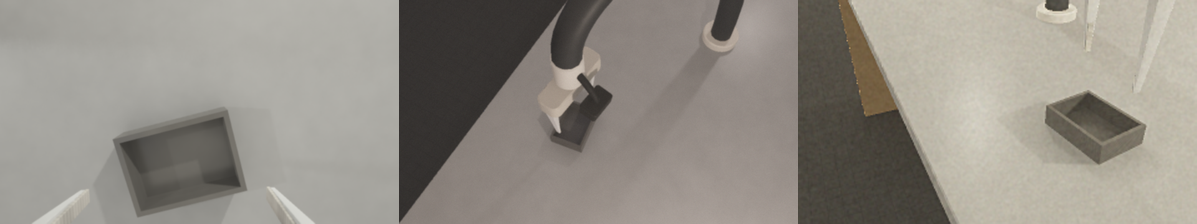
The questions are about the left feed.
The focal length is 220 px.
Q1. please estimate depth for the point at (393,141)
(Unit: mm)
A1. 222

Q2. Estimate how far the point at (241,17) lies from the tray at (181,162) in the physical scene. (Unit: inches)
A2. 5.9

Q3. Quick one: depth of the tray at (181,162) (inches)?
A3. 8.7

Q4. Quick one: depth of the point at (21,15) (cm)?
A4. 20.5

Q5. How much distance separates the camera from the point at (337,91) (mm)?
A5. 215

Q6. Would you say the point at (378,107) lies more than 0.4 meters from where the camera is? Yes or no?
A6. No

